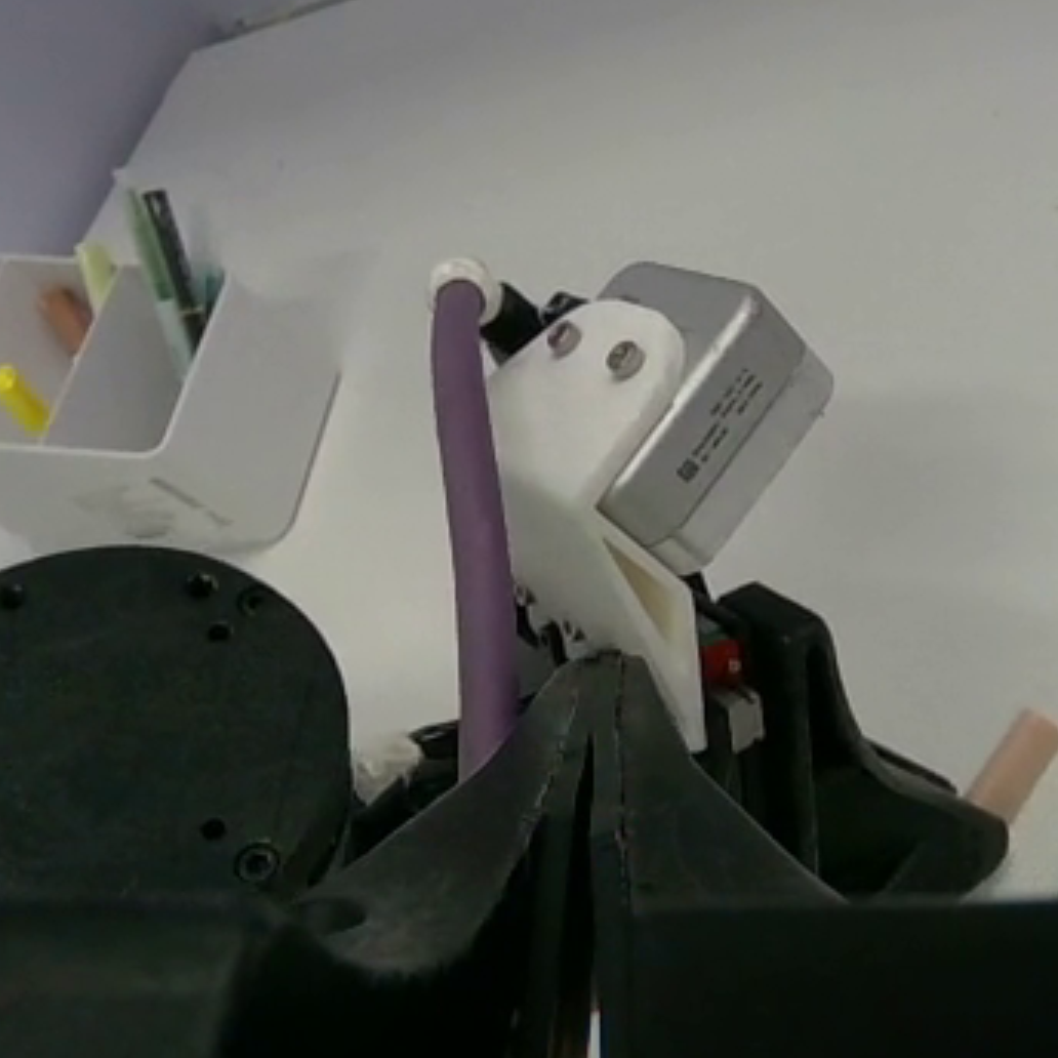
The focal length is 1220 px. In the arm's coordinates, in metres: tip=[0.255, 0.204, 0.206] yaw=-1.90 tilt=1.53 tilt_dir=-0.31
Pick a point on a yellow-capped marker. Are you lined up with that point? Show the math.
Yellow-capped marker: at (19, 401)
Spot straight below the gripper: (1042, 1031)
Error right in the image ≈ -0.337 m
Error up in the image ≈ 0.271 m
Image right, in the arm's axes = (cos(yaw), sin(yaw)) = (cos(-1.90), sin(-1.90)) = (-0.323, -0.946)
Image up, in the arm's axes = (-sin(yaw), cos(yaw)) = (0.946, -0.323)
Move = error right × image right + error up × image up = -0.337 × (-0.323, -0.946) + 0.271 × (0.946, -0.323) = (0.365, 0.231) m
Goal = tip + move = (0.255, 0.204) + (0.365, 0.231) = (0.620, 0.435) m
Distance to move = √(0.365² + 0.231²) = 0.432 m
Lined up (within 0.02 m)? 0.432 ≥ 0.02, so no
